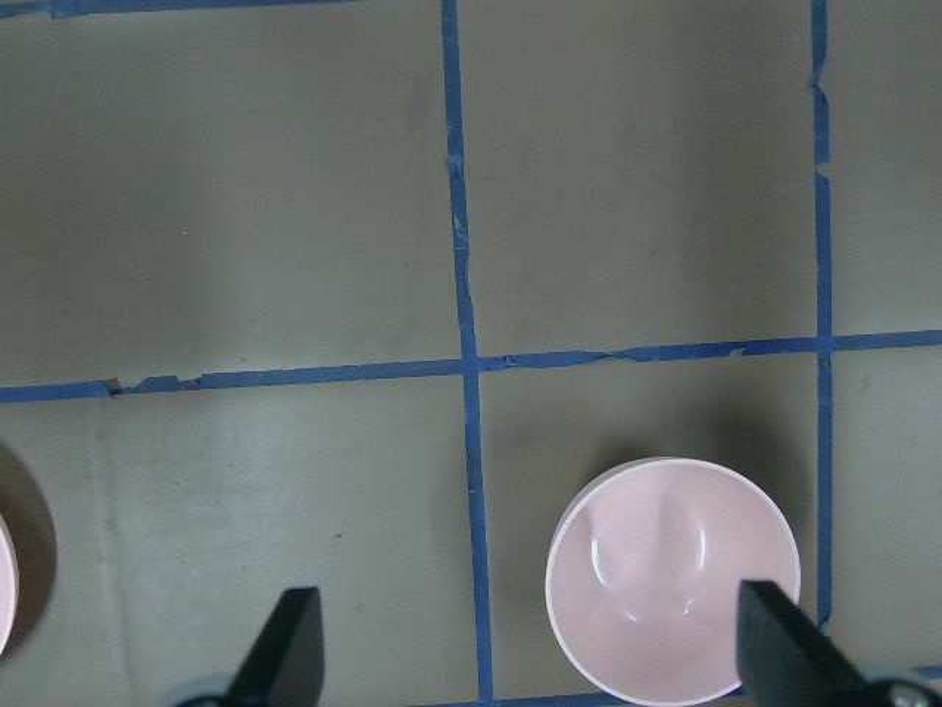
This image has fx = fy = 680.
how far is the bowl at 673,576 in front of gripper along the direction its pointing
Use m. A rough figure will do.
0.29 meters
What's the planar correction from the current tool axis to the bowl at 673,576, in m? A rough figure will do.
0.12 meters to the right / 0.12 meters down
